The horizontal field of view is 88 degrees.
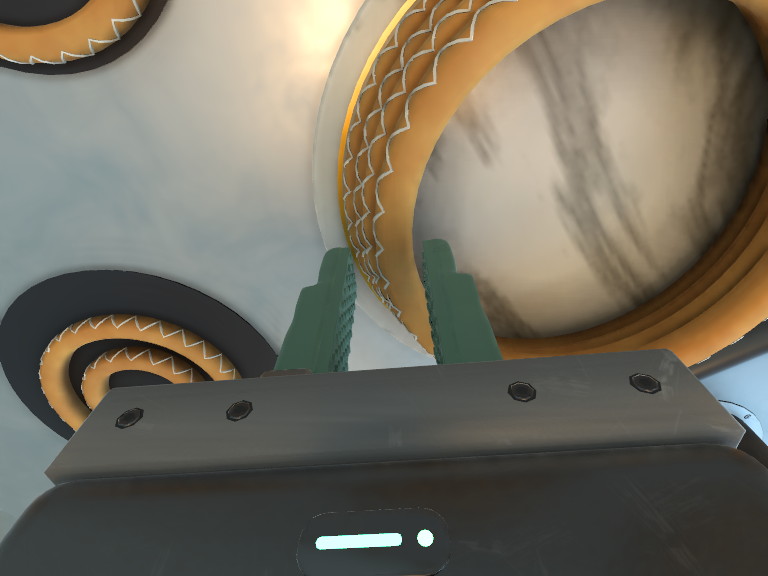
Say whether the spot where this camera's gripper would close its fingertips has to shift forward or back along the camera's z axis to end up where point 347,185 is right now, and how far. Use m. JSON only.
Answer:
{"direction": "forward", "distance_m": 0.035}

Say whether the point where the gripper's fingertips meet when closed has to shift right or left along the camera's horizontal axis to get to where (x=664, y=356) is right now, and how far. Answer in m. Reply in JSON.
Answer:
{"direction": "right", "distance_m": 0.050}

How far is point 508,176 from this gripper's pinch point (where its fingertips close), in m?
0.09

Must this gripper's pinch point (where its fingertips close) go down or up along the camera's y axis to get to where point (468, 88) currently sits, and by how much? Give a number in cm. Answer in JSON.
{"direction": "up", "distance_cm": 5.9}

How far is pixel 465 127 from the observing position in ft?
0.64

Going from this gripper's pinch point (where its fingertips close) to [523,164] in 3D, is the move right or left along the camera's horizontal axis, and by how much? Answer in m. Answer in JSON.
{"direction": "right", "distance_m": 0.070}

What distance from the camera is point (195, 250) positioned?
11.05 inches

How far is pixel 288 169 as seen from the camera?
251 millimetres

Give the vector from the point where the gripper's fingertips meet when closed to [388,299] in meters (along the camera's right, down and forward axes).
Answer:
(0.000, 0.015, 0.024)

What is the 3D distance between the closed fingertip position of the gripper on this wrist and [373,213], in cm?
2.7

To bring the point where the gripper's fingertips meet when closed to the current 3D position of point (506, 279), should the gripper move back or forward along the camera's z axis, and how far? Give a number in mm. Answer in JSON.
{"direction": "forward", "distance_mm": 77}

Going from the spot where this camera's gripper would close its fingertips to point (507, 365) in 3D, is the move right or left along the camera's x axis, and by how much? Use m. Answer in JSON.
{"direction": "right", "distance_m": 0.022}

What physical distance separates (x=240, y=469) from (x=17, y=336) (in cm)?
36.6

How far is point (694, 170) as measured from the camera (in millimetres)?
207

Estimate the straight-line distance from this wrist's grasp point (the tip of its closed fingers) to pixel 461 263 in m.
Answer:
0.08

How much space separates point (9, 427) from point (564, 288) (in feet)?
1.64

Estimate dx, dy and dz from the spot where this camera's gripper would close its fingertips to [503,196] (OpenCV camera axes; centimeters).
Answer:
(6.2, -4.0, 5.1)

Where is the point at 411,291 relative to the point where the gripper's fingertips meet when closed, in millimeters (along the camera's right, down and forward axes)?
(11, 11, 16)

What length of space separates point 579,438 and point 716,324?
0.19 meters

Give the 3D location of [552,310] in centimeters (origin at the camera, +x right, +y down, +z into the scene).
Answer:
(10.7, 1.4, 25.3)
